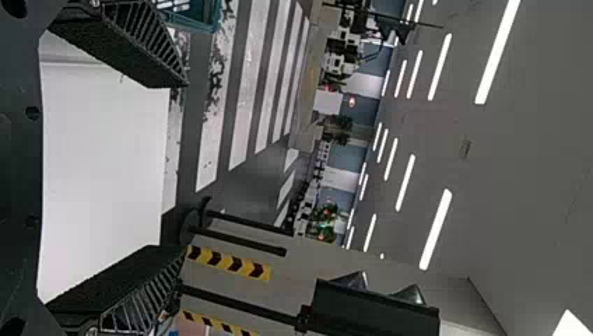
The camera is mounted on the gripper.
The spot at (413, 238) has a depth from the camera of 5.09 metres.
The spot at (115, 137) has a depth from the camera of 0.51 metres.
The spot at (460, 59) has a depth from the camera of 4.82 metres.
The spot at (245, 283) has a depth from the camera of 2.52 metres.
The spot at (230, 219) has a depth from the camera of 2.93 metres.
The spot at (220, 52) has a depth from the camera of 2.49 metres.
